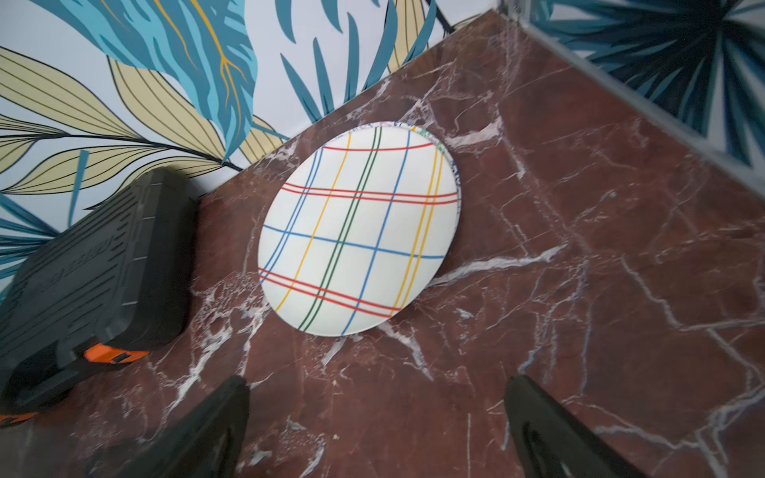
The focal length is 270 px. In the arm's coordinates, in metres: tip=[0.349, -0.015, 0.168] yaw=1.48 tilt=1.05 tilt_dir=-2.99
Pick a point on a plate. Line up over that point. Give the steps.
Plate: at (360, 228)
Spot straight below the gripper: (452, 399)
Offset right in the picture ≈ -0.081 m
Offset up in the picture ≈ 0.163 m
Picture right, in the arm's axes = (cos(yaw), sin(yaw)) = (cos(1.48), sin(1.48)) = (0.091, 0.996)
Picture up, in the arm's axes = (-sin(yaw), cos(yaw)) = (-0.996, 0.091)
Move = offset right × picture right + offset up × picture up = -0.081 × (0.091, 0.996) + 0.163 × (-0.996, 0.091) = (-0.170, -0.066) m
Goal = tip + move = (0.349, -0.015) + (-0.170, -0.066) = (0.179, -0.081) m
Length of the move = √((-0.170)² + (-0.066)²) = 0.182 m
Lined up to begin with (within 0.02 m)? 0.182 ≥ 0.02, so no
